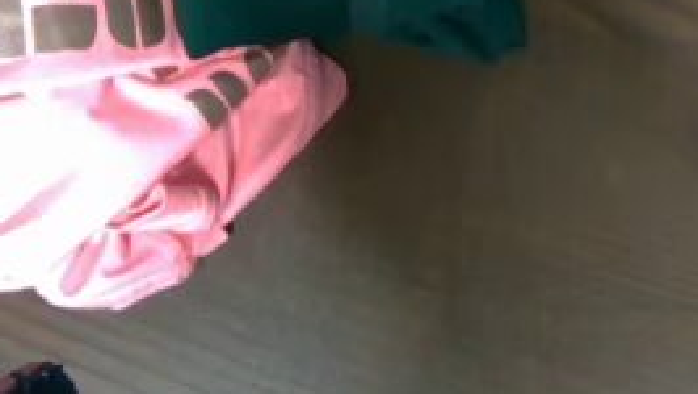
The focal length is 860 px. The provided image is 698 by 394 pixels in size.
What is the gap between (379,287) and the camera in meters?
0.314

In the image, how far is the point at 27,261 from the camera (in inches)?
11.20

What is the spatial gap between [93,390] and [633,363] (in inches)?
7.47

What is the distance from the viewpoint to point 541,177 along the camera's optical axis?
320mm

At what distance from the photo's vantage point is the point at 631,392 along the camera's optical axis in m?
0.311

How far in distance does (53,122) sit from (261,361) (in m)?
0.106

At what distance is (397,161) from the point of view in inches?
12.60

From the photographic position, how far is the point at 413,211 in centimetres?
31.8

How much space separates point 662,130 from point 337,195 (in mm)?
130

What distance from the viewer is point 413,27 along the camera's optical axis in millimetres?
300

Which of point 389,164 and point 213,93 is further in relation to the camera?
point 389,164

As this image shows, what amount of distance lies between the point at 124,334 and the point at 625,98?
0.203m

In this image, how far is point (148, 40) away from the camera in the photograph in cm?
28.9

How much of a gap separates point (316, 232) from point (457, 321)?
6.1 cm

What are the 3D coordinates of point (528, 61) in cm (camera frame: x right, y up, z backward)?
(7.1, 5.3, -32.6)

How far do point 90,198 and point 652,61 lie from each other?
213mm

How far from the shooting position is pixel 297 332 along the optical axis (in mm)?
312

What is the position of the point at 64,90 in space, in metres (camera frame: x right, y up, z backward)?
(-0.088, 0.034, -0.280)

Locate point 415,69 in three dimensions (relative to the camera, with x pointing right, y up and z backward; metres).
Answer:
(0.026, 0.049, -0.325)
